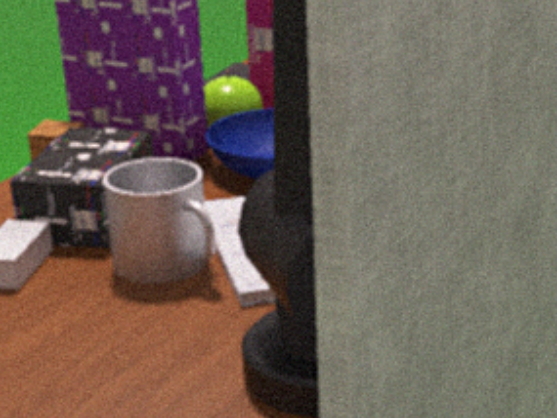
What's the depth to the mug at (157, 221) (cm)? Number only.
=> 117
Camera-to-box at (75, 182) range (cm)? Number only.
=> 125
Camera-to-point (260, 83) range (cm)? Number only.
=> 160
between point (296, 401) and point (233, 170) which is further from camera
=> point (233, 170)
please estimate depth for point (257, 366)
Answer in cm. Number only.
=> 98
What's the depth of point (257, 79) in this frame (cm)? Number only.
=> 160
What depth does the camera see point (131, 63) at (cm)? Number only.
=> 144
